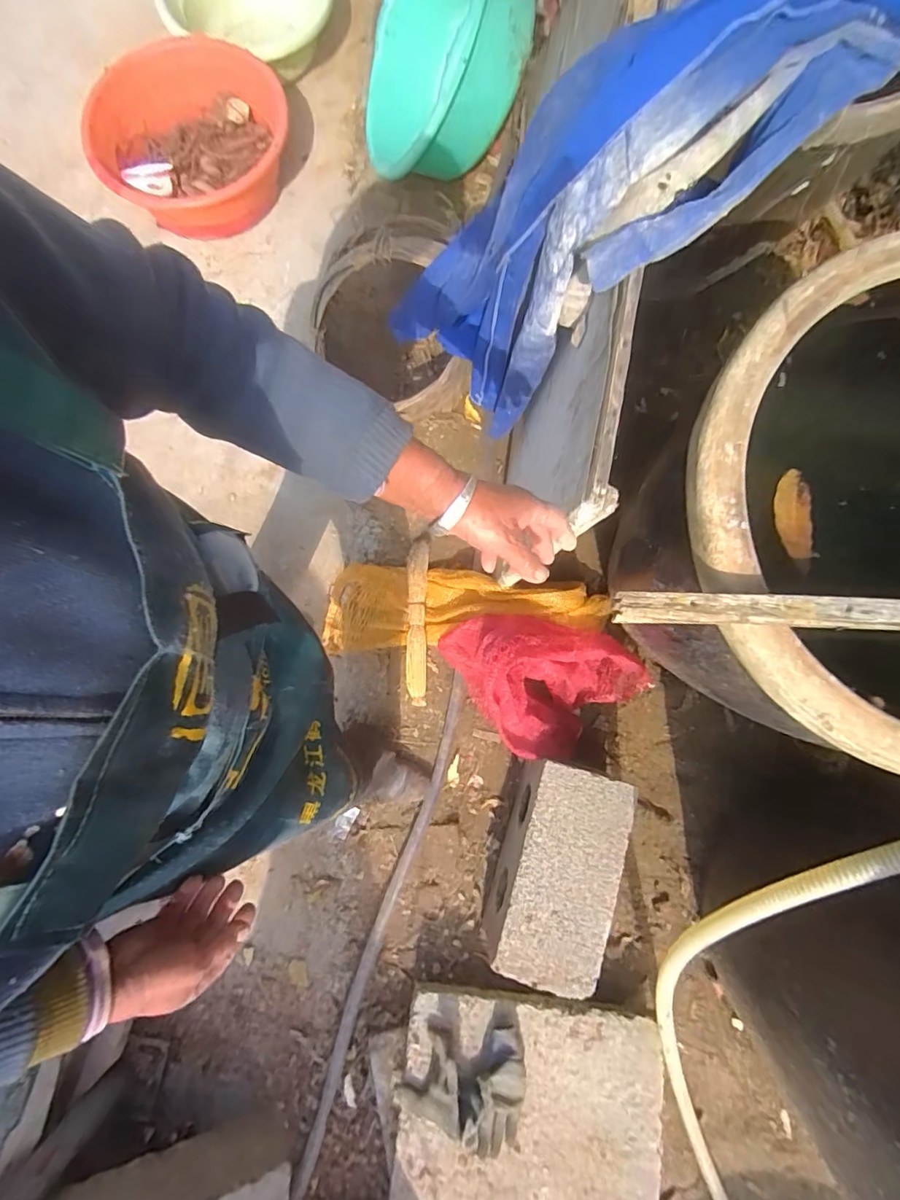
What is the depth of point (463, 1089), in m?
0.923
